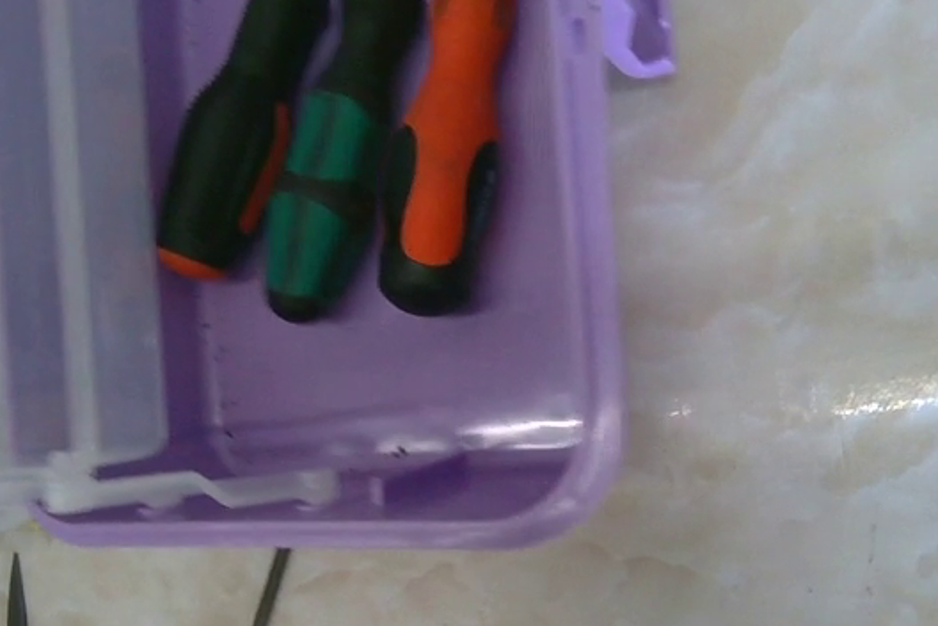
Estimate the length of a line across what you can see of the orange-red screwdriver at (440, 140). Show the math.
Actual size ≈ 2.7 cm
Opposite edges: (396, 135), (498, 147)
Size in the image = √((498 - 396)² + (147 - 135)²) = 103 px
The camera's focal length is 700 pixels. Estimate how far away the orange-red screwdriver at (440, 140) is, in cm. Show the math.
Depth = focal length × actual size / size in the image = 700 × 2.7 / 103 = 18.3 cm
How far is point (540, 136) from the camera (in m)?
0.199
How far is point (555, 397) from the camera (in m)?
0.201
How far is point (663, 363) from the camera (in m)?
0.191
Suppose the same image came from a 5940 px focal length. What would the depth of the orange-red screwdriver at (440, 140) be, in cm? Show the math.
Depth = focal length × actual size / size in the image = 5940 × 2.7 / 103 = 155.7 cm
